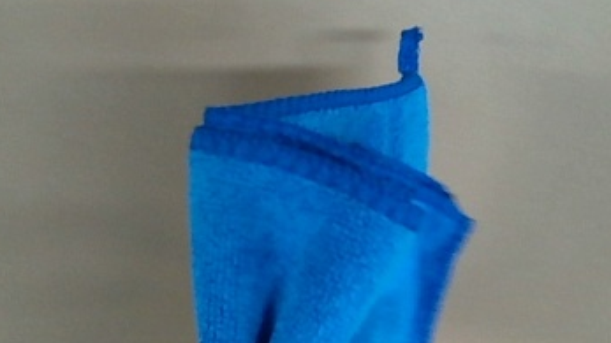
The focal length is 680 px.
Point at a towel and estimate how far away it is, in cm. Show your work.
Pixel: (328, 236)
Edge pixels: (196, 296), (445, 282)
Apparent span = sqrt((445 - 196)**2 + (296 - 282)**2) = 249 px
Actual span ~ 5.5 cm
Distance from the camera = focal length * actual span / apparent span = 680 * 5.5 / 249 = 15.0 cm
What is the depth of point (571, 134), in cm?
34.3
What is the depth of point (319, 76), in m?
0.337
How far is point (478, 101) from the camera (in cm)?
33.9
